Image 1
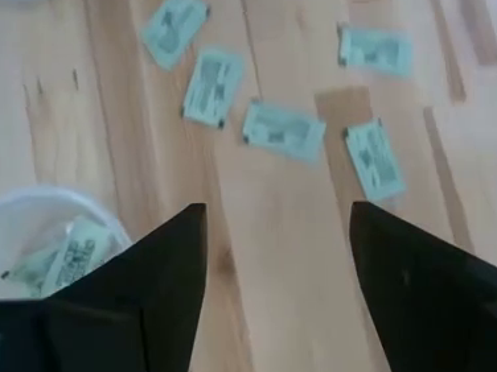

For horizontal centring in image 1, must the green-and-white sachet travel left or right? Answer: Left.
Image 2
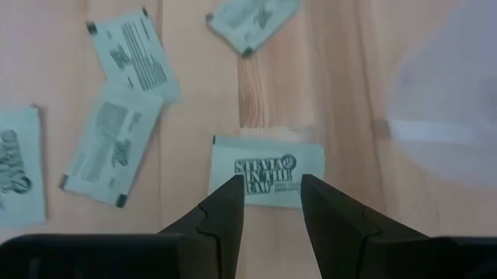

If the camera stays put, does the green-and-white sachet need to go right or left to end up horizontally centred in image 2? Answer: Right.
